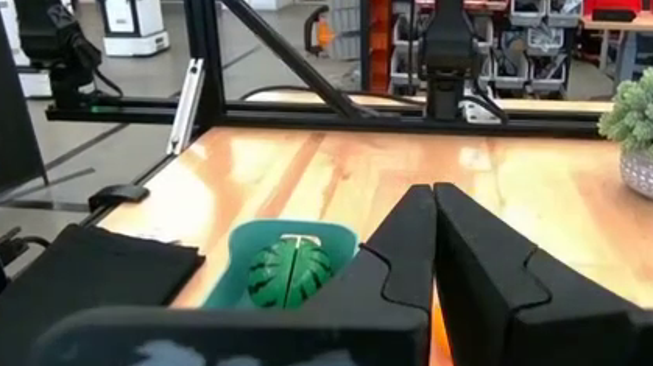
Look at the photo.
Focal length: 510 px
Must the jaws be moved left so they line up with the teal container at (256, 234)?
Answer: Yes
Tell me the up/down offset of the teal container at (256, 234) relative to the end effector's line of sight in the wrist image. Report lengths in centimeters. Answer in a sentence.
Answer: Offset is 17.2cm down.
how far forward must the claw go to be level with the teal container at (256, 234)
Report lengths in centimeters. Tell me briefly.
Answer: Looks like 24.7cm.
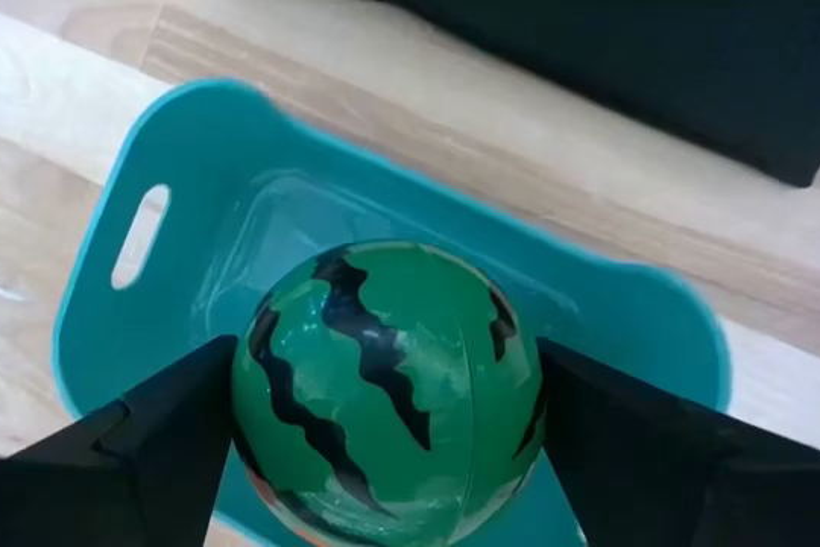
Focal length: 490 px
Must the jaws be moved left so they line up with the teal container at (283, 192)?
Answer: Yes
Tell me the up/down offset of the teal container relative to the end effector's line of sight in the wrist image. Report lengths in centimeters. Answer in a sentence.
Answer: Offset is 2.3cm up.
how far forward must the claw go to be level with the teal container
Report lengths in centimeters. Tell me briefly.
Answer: Looks like 8.5cm.
